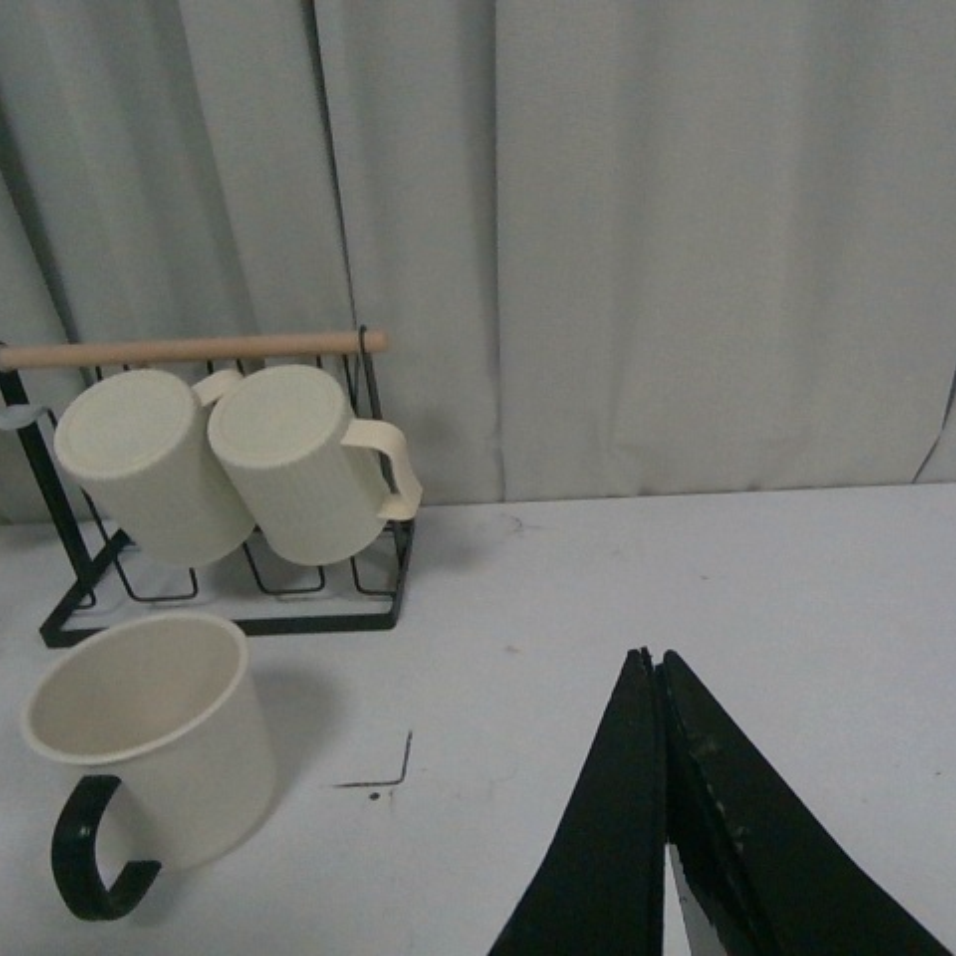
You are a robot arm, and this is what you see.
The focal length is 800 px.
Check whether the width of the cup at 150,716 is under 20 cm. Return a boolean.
true
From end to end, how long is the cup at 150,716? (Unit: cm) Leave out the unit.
11.7
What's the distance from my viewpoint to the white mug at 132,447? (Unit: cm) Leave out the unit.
41.4
